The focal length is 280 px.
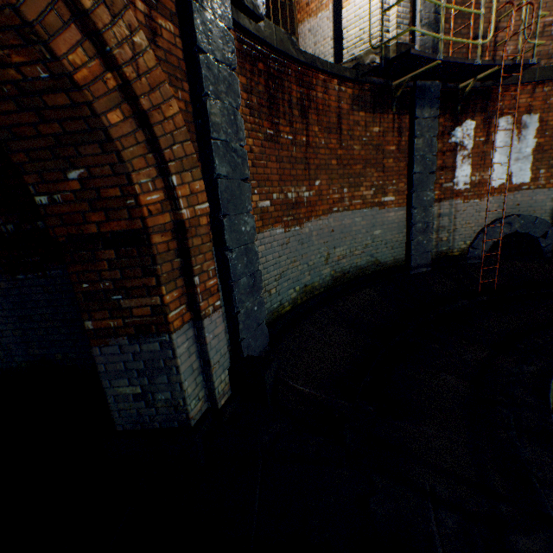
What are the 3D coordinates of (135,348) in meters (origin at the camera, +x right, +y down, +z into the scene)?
(-1.38, 0.71, 2.71)

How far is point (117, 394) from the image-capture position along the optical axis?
2854 mm

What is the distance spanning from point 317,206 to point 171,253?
3.37 m

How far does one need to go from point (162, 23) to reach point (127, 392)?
3.49 m

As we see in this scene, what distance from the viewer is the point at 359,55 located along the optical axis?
19.1ft

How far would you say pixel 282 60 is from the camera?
419cm

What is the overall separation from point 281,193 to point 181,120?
2.20 metres

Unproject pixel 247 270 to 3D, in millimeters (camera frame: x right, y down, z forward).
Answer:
(-367, -71, 3510)

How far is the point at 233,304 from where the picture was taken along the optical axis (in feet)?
10.9

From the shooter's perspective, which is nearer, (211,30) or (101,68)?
(101,68)

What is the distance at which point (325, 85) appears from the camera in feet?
16.3

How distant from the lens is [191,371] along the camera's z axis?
2.91m

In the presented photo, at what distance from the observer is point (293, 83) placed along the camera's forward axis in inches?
174

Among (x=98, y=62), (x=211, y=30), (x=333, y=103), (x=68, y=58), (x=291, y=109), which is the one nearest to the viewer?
(x=68, y=58)

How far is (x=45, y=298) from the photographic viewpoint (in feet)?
11.1

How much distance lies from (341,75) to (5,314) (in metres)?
6.38

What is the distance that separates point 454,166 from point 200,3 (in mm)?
6689

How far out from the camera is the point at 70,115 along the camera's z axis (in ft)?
6.26

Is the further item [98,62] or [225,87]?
[225,87]

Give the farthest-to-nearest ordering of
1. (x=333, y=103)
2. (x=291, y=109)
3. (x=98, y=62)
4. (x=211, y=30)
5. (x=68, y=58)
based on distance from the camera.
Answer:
(x=333, y=103) → (x=291, y=109) → (x=211, y=30) → (x=98, y=62) → (x=68, y=58)

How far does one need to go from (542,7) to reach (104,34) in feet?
30.6

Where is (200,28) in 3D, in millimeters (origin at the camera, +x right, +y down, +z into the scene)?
(-724, -2345, 2619)

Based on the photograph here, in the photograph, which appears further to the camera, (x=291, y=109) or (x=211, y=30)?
(x=291, y=109)
